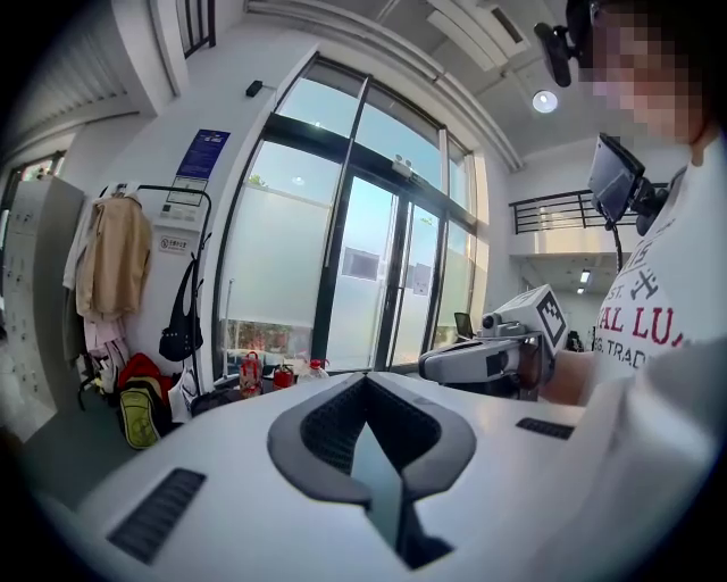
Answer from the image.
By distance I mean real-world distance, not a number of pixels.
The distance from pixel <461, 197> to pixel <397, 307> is 96.6 inches.
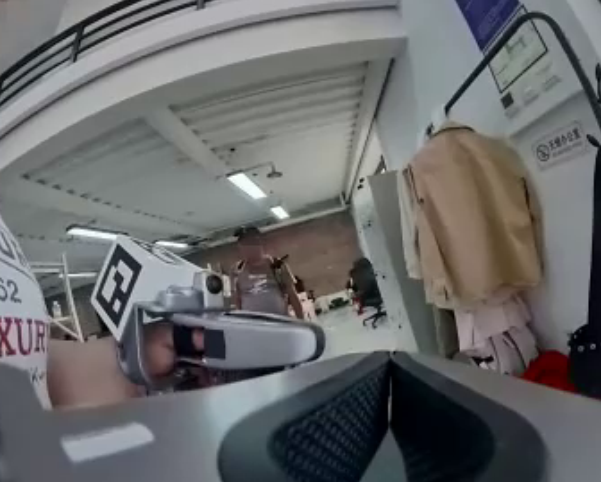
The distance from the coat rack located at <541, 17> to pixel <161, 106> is 90.5 inches.
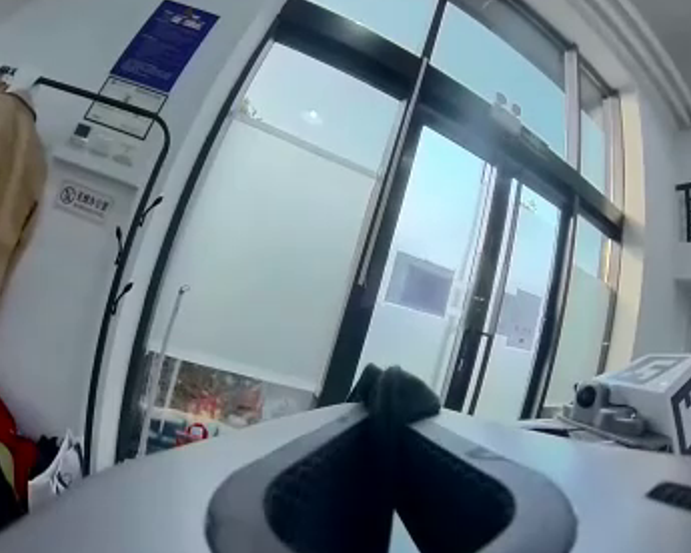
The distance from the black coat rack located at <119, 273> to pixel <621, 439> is 45.2 inches.
